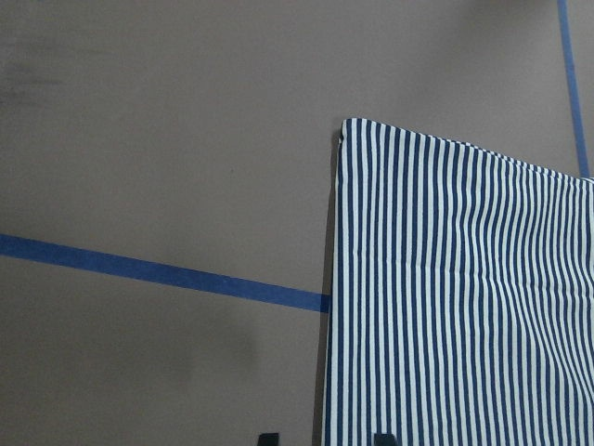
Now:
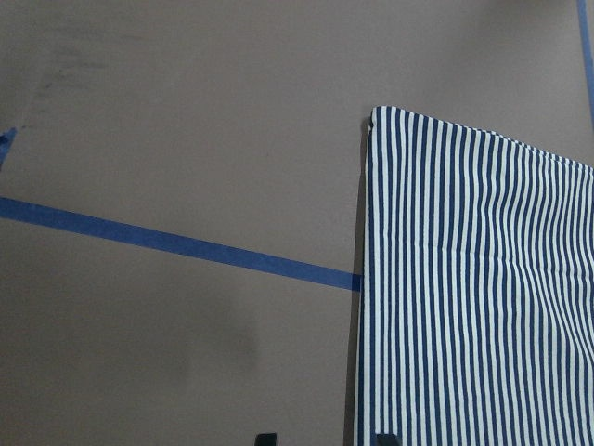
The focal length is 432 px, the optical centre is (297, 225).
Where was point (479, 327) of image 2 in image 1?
[454, 347]
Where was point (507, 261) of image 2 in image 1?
[483, 277]
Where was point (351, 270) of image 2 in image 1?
[320, 291]
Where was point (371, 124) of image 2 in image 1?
[341, 138]
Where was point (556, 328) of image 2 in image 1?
[535, 345]
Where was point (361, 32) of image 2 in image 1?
[332, 41]
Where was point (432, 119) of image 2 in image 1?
[405, 131]
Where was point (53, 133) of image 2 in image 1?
[3, 154]
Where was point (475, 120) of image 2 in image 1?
[452, 128]
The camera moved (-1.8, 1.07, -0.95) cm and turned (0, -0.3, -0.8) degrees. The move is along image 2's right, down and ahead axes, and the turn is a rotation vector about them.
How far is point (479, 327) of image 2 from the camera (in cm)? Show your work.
Same point in image 1: (454, 347)
Lens distortion: small
Without the rotation = (454, 347) rotated by (0, 0.3, 0.8) degrees = (455, 349)
Disparity in x = 455 - 479 = -24 px
Pixels from centre = 455 - 297 = 158 px
Depth = (focal length · move right - pixels from centre · move ahead) / disparity = (432 · (-1.8) - 158 · (-0.95)) / (-24) = (-777.6 - (-150.1)) / (-24) = -627.5 / (-24) = 26.1 cm
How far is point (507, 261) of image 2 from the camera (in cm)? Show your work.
Same point in image 1: (483, 277)
Lens distortion: small
Without the rotation = (483, 277) rotated by (0, 0.3, 0.8) degrees = (485, 280)
Disparity in x = 485 - 507 = -22 px
Pixels from centre = 485 - 297 = 188 px
Depth = (focal length · move right - pixels from centre · move ahead) / disparity = (432 · (-1.8) - 188 · (-0.95)) / (-22) = (-777.6 - (-178.6)) / (-22) = -599 / (-22) = 27.2 cm
